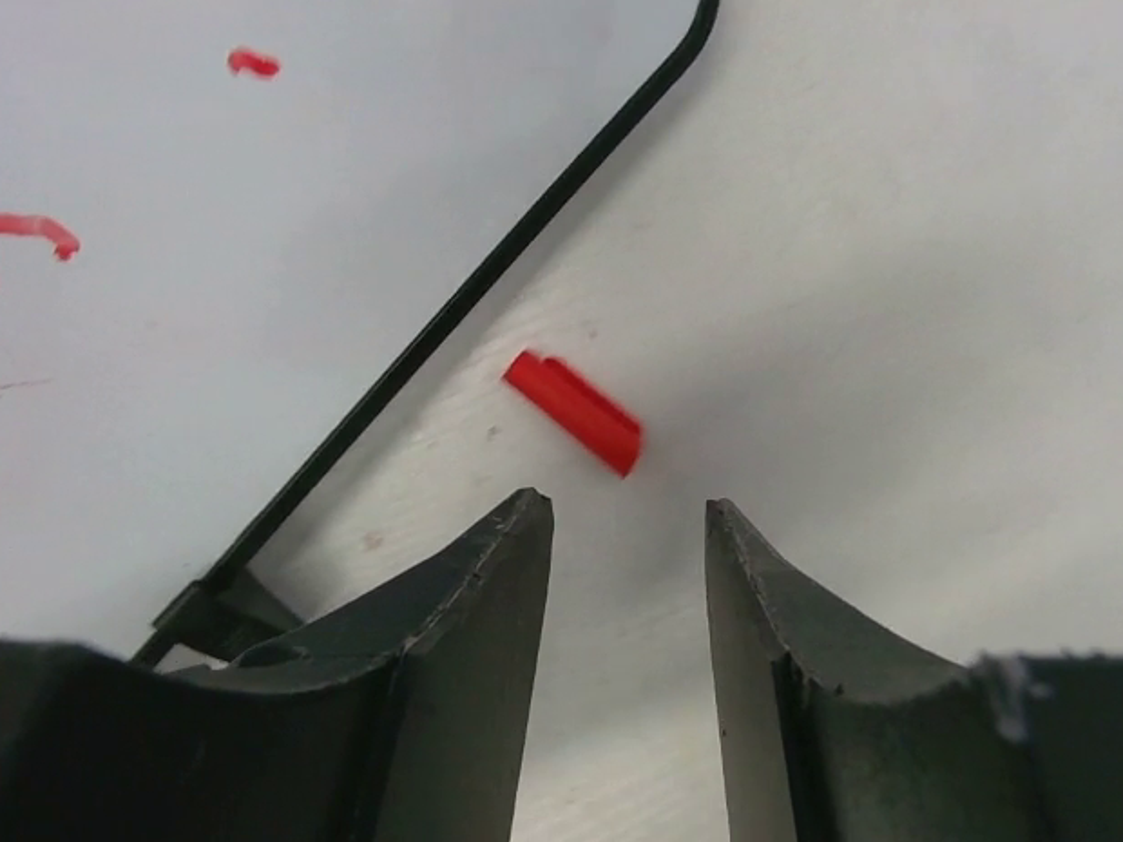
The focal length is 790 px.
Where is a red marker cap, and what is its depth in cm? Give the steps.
Position in the image: (587, 413)
Endpoints: (519, 357), (639, 456)
Span in pixels = sqrt((639 - 519)^2 + (456 - 357)^2) = 156 px
True span: about 4.2 cm
Distance = focal length * true span / span in pixels = 790 * 4.2 / 156 = 21.3 cm
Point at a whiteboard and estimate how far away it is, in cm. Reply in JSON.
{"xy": [124, 382], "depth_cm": 15.3}
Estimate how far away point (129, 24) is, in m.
0.132
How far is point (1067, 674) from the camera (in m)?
0.034
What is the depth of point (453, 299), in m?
0.180
